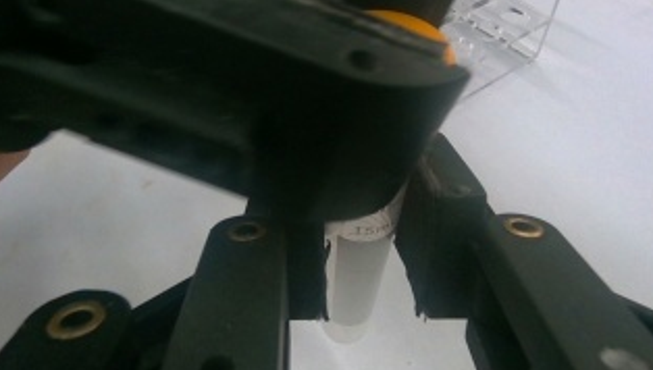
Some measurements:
camera-to-spot at (624, 131) distance: 245 mm
the spot at (622, 150) distance to camera: 237 mm
additional distance the spot at (17, 321) beyond the spot at (637, 352): 139 mm
sensor-to-spot at (55, 163) distance: 250 mm
distance camera to the spot at (206, 300): 66 mm
straight-line distance the spot at (637, 352) to the spot at (17, 321): 224 mm
